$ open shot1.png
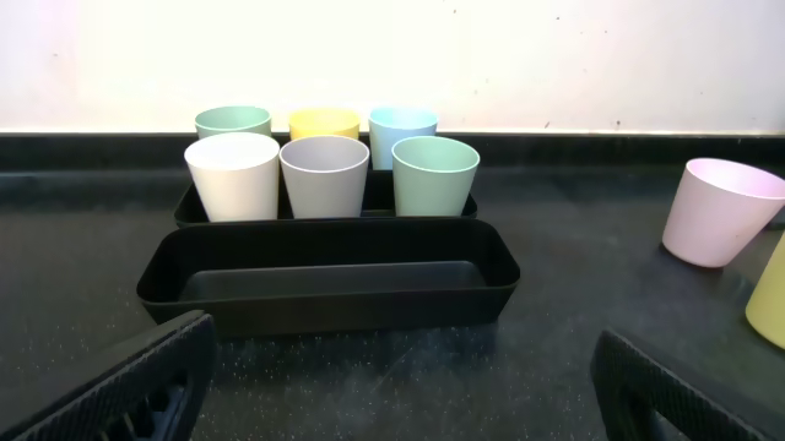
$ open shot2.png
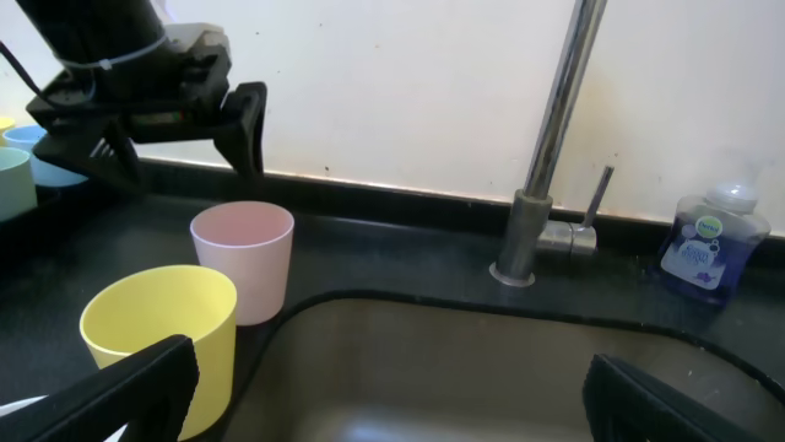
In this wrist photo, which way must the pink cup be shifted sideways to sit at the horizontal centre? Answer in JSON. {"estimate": "right"}
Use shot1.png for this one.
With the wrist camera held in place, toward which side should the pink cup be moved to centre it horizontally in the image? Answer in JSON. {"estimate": "left"}
